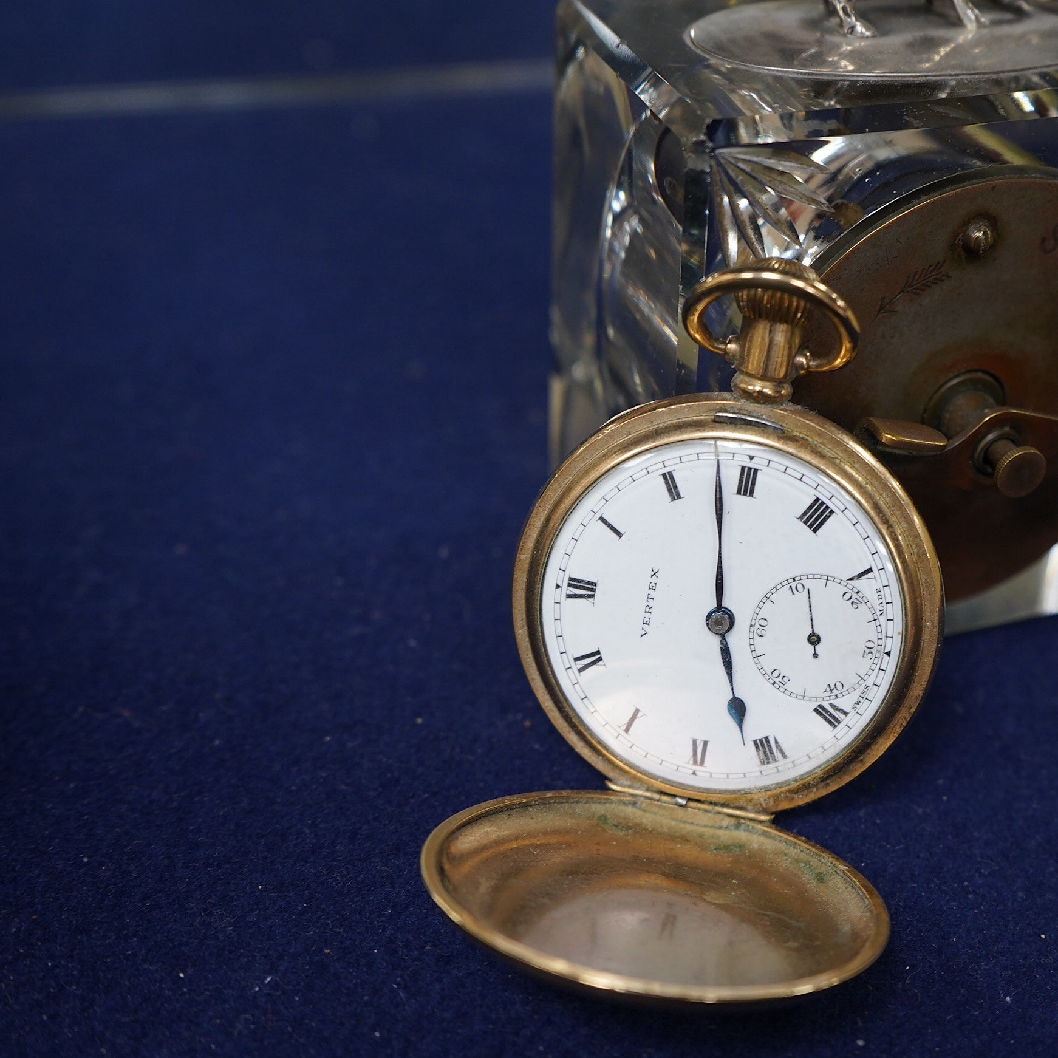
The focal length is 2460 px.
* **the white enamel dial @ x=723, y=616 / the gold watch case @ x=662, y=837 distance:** 0.027 meters
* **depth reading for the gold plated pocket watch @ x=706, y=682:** 0.290 meters
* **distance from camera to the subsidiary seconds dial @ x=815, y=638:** 0.287 meters
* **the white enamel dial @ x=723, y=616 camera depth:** 0.286 meters
